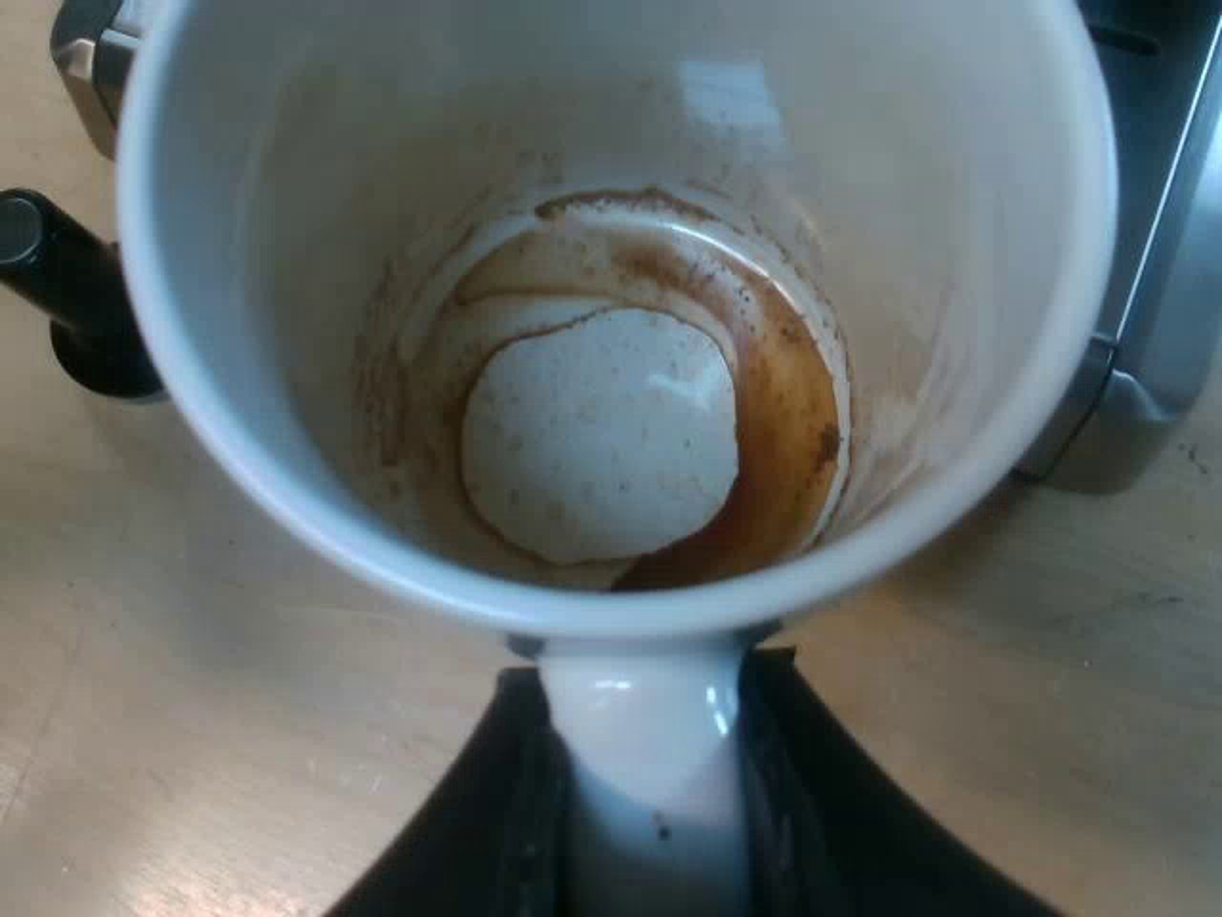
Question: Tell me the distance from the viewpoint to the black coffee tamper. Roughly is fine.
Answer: 30 centimeters.

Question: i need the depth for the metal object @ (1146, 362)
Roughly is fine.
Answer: 27 centimeters.

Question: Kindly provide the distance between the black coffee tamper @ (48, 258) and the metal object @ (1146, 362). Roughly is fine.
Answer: 27 centimeters.

